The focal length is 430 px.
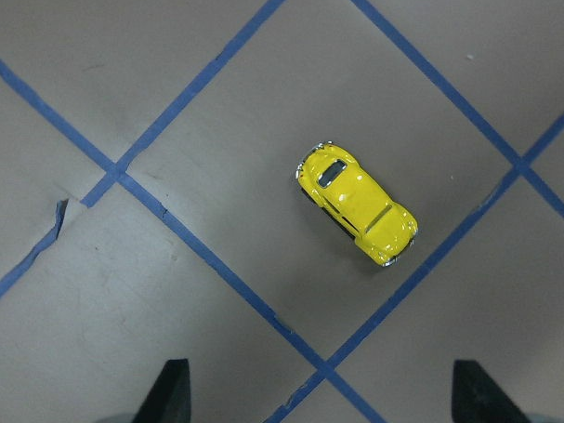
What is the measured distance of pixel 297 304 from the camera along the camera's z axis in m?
0.365

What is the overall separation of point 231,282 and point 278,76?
0.571 ft

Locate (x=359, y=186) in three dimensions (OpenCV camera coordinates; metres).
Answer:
(0.058, -0.019, 0.324)

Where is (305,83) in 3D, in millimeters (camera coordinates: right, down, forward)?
(19, -105, 355)

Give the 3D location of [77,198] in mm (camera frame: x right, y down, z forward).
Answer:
(-166, -11, 351)

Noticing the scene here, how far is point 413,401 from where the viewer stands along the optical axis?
0.374 meters

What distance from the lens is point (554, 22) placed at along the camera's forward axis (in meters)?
0.363

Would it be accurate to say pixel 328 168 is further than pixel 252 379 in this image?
No

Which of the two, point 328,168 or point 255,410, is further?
point 255,410

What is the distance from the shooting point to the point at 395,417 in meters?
0.374

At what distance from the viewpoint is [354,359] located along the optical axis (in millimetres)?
370

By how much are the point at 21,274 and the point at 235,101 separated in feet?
0.738

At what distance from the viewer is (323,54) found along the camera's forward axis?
1.164 ft

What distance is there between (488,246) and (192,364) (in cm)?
27.2

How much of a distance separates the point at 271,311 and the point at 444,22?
281 millimetres

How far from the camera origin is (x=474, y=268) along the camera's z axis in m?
0.371

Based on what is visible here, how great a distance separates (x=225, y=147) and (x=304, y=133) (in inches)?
2.61

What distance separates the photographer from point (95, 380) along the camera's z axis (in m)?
0.360

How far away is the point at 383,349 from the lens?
1.217 ft

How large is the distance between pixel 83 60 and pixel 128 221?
0.133m

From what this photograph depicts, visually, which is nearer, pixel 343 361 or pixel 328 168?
pixel 328 168
